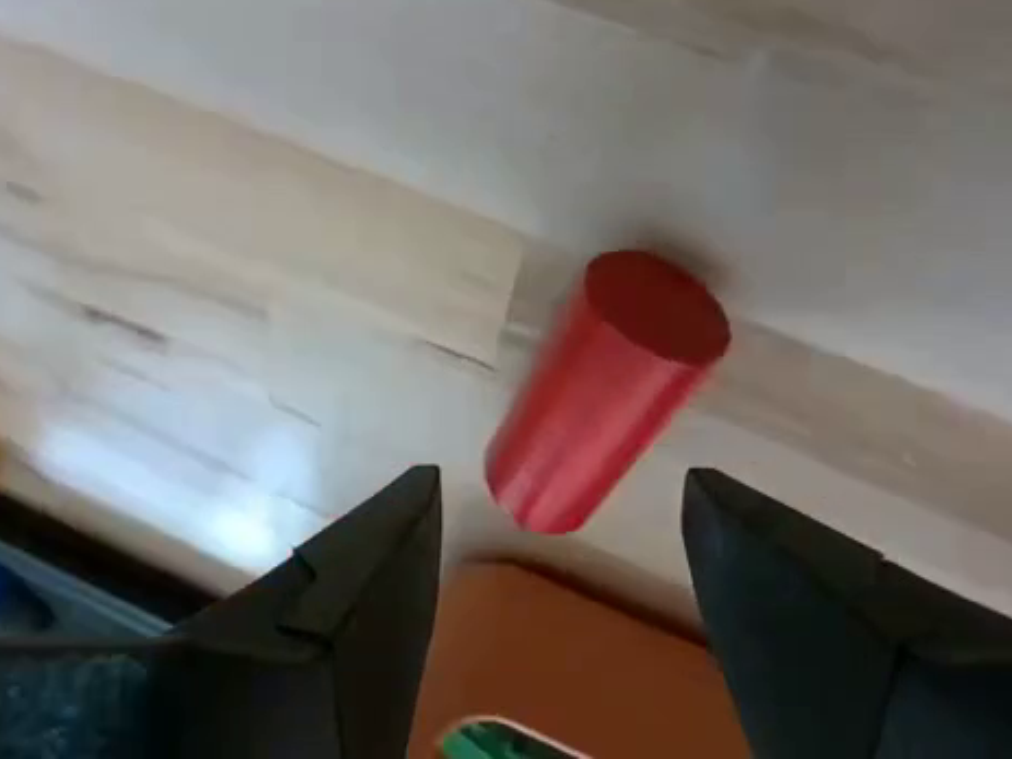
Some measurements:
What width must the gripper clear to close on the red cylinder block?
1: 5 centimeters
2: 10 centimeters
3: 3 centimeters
3: 3 centimeters
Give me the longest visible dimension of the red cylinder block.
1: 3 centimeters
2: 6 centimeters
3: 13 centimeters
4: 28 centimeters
2: 6 centimeters
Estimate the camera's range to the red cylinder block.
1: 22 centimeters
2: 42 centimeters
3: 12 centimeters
3: 12 centimeters
